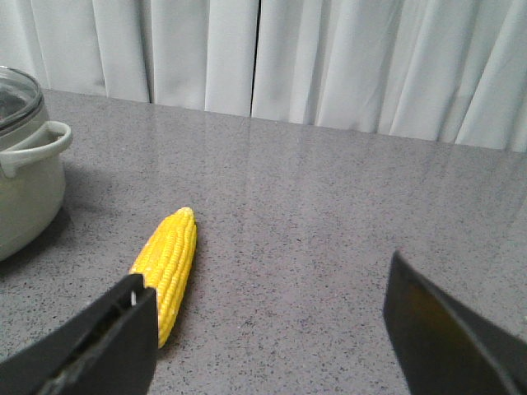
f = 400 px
Relative to the jaws, the side-to-side position of the pot @ [34, 140] is 212 millimetres left.
The forward distance from the fingertips along the tool axis to the pot @ [34, 140] is 266 millimetres.
The corn @ [163, 262] sits 354 millimetres from the camera.
To line the gripper up with the corn @ [163, 262], it needs to move 89 millimetres left.
